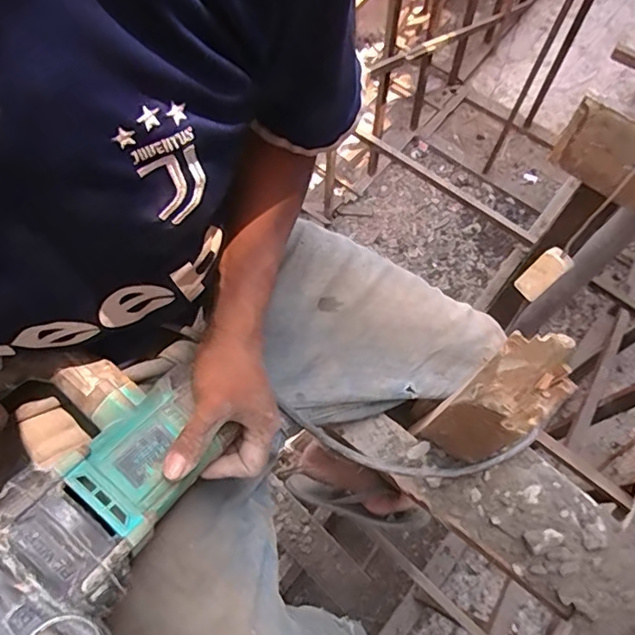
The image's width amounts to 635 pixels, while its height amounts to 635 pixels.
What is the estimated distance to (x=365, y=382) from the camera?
1.805ft

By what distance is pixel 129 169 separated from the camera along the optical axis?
0.811 ft

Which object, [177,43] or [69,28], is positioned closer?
[69,28]

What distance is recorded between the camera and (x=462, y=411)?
452 mm

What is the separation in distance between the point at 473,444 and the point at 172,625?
302mm

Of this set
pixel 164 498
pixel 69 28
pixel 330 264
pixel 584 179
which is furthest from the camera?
pixel 584 179

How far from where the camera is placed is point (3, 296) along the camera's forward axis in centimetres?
28.6

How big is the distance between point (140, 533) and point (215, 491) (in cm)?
13.3

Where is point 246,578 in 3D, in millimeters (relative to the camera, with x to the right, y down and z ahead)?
(-63, 233, 472)

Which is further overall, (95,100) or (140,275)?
(140,275)

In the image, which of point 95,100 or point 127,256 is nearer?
point 95,100

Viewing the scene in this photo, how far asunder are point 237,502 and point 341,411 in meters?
0.135

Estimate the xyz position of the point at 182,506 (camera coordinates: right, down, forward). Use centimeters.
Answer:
(-12.1, 16.8, 47.3)

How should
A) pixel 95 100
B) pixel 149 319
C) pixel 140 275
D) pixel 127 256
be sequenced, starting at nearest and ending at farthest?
pixel 95 100
pixel 127 256
pixel 140 275
pixel 149 319

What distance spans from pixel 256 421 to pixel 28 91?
0.291m

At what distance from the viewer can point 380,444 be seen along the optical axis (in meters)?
0.582

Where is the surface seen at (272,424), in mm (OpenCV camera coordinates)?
(-37, 87, 433)

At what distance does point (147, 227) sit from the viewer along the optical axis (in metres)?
0.288

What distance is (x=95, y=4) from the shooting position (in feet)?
0.617

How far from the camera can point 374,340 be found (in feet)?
1.821

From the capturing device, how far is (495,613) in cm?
159.7

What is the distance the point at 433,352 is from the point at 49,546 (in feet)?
1.311

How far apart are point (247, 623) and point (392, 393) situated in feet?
0.818
